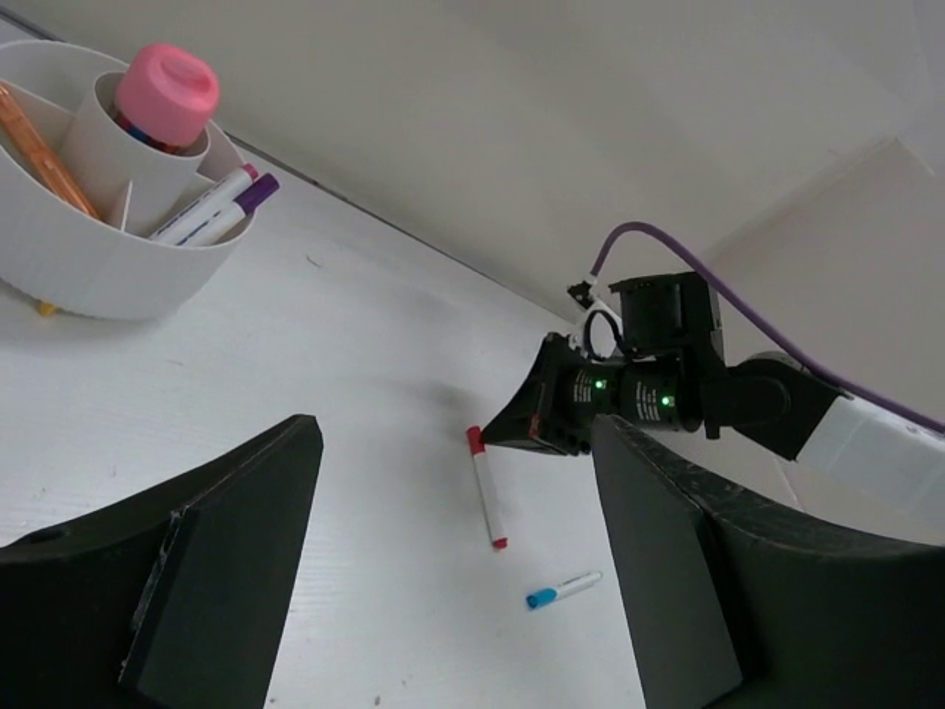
If we only count the gripper's forward direction, how far is the purple-capped pen located at (260,191) from the fingertips, in m?
=> Around 0.239 m forward.
I need to center on the purple-capped pen located at (260,191). Shift left or right?
=> Should be left.
